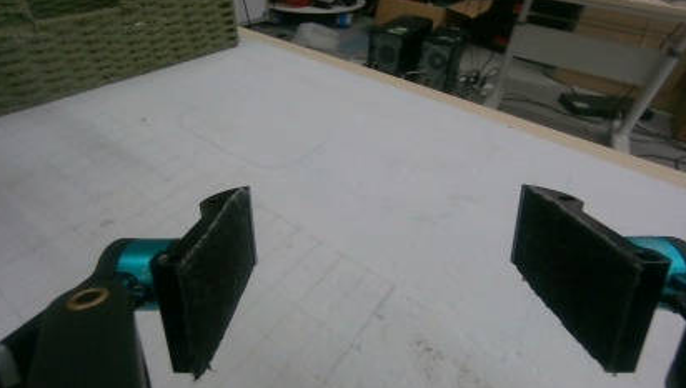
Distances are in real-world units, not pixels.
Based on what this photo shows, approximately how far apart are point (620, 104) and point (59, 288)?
2.436 meters

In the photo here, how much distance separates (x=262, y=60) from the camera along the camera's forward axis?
494 mm

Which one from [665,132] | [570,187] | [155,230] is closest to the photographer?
[155,230]

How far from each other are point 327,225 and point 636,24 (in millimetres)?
2329

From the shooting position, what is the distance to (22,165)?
0.290 metres

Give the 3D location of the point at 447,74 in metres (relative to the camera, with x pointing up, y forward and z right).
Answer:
(0.564, 1.693, 0.490)

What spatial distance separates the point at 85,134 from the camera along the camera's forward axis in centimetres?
33.1

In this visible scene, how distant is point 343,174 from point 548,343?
18.8cm

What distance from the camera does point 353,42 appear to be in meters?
2.649

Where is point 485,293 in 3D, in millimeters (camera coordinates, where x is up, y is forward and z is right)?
(-63, 225, 89)

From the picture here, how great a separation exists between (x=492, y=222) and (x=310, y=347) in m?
0.167

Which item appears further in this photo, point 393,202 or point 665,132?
point 665,132

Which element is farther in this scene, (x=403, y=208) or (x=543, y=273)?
(x=403, y=208)

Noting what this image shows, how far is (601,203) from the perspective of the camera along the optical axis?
302mm

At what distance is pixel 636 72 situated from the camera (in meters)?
1.491

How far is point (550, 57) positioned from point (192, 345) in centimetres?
195.1

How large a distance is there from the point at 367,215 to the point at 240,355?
0.131 m

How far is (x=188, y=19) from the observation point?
45.6 cm

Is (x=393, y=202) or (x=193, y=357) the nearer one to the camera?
(x=193, y=357)

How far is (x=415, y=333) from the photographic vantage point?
20.2 centimetres

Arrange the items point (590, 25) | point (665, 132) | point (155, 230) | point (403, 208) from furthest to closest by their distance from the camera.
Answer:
point (590, 25)
point (665, 132)
point (403, 208)
point (155, 230)

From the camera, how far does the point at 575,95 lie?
202.8 centimetres

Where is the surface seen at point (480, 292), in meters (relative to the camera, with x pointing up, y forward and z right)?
(-0.062, 0.226, 0.087)
